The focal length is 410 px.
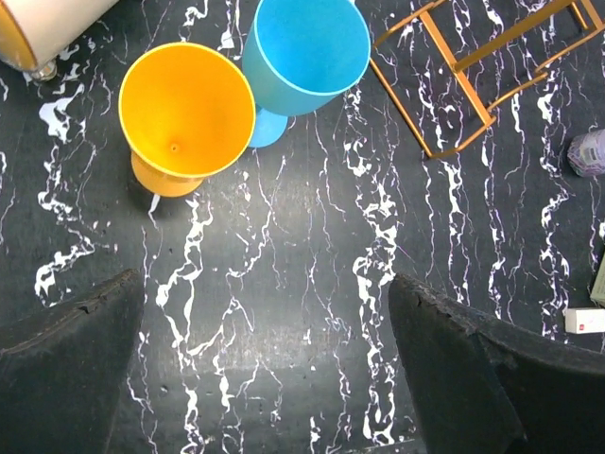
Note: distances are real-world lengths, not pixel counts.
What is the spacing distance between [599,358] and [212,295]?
1.194ft

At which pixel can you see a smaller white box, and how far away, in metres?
(584, 321), 0.568 metres

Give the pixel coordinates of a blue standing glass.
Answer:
[306, 42]

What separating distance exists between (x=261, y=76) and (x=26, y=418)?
0.25 m

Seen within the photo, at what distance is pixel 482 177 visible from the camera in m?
0.54

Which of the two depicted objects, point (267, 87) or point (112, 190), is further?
point (112, 190)

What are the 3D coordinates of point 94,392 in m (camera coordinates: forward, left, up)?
(0.102, 0.055, -0.043)

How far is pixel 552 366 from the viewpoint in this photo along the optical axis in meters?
0.07

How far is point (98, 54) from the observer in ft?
1.24

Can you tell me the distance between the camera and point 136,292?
138 mm

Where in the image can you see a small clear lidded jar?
(603, 149)

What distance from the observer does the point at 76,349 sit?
9.3 cm

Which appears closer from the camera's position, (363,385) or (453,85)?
(363,385)

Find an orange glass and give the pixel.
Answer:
(182, 112)

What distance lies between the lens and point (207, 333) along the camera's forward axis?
1.325 feet

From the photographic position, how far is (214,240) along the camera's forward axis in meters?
0.41

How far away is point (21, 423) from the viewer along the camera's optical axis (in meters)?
0.07

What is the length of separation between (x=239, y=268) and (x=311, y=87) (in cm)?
19.0

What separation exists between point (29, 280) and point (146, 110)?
199mm

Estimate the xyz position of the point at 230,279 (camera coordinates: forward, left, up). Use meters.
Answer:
(0.415, 0.075, -0.054)

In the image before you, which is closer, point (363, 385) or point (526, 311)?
point (363, 385)
